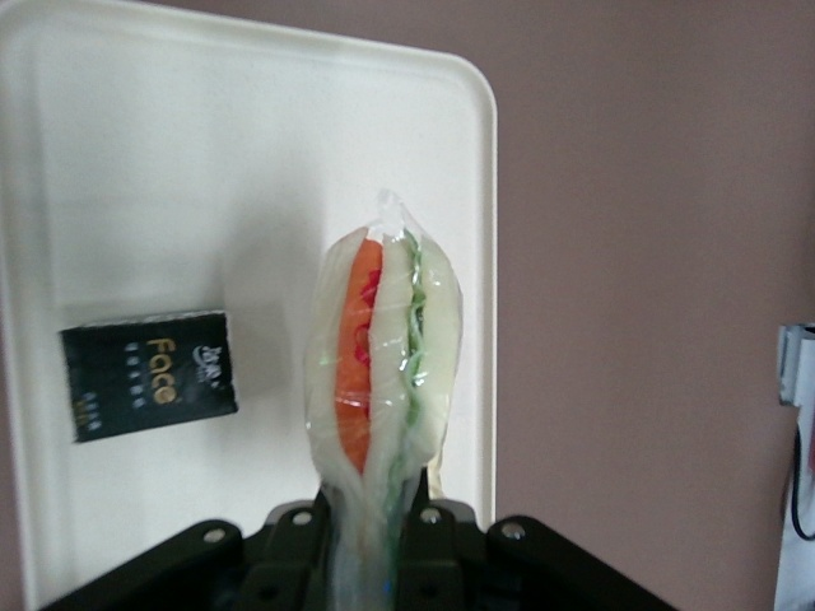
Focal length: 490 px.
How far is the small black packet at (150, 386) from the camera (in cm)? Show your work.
Real span ≈ 5.3 cm
Opposite edges: (142, 320), (156, 428)
Span in the image = √((156 - 142)² + (428 - 320)²) = 109 px
Distance from the camera = focal length × real span / span in the image = 490 × 5.3 / 109 = 23.8 cm
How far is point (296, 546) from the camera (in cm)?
9.8
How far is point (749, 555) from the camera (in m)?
0.482
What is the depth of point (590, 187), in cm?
36.5
